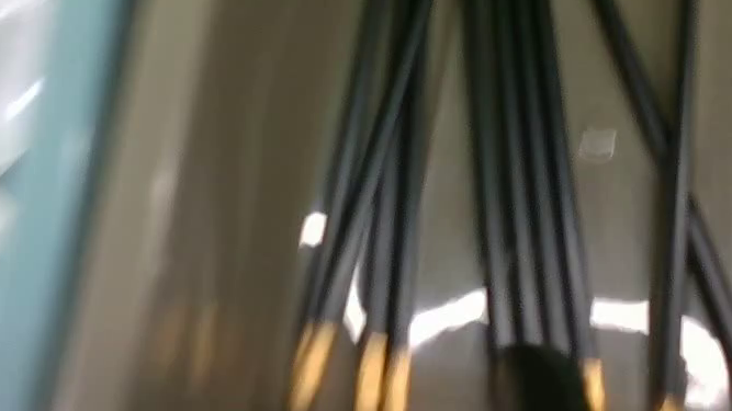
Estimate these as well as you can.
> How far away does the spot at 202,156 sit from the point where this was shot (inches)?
8.6 inches.
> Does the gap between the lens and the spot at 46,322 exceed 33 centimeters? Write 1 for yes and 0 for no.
0
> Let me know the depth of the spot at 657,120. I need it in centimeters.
28.1 centimeters.
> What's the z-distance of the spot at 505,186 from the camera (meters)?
0.280 meters.
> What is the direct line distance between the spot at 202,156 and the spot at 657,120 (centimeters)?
13.3 centimeters.
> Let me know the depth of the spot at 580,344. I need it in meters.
0.269 meters.
